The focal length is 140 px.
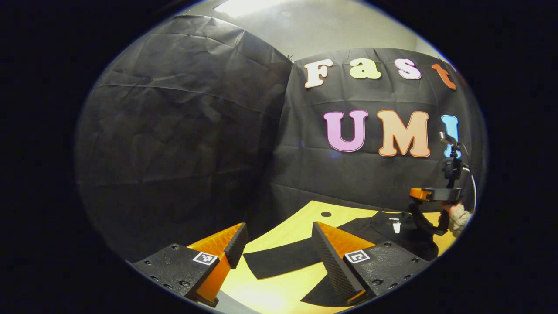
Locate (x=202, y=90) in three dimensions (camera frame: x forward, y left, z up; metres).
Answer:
(0.460, 0.327, 0.335)

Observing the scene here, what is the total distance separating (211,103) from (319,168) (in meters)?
0.79

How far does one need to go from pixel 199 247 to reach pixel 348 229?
0.51m

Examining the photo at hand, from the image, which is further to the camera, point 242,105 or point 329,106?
point 329,106

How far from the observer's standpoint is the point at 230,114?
25.19 inches

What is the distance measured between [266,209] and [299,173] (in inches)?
16.74

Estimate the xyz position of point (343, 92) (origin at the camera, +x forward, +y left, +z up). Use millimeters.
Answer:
(792, -457, 526)

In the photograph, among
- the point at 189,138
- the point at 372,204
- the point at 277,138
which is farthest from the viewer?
the point at 277,138

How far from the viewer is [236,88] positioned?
633 mm

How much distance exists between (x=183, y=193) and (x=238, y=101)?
58.3 cm

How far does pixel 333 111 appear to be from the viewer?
2.794 feet

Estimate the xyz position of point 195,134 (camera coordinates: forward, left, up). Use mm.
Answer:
(489, 341, 115)

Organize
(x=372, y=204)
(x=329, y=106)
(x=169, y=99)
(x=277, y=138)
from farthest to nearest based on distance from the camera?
(x=277, y=138) → (x=329, y=106) → (x=372, y=204) → (x=169, y=99)

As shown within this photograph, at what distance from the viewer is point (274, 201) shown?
1.10 meters

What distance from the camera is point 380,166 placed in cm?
64.9

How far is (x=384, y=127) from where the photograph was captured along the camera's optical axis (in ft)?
2.03

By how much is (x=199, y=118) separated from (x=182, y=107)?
0.10m

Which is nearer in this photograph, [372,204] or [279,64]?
[372,204]

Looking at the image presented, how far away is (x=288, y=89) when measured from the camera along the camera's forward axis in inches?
42.07

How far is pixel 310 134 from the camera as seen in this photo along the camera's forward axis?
97.1 cm

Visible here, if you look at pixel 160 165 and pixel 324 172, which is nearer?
pixel 160 165

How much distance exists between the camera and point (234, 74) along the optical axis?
59.5 cm

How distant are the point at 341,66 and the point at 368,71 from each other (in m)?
0.23
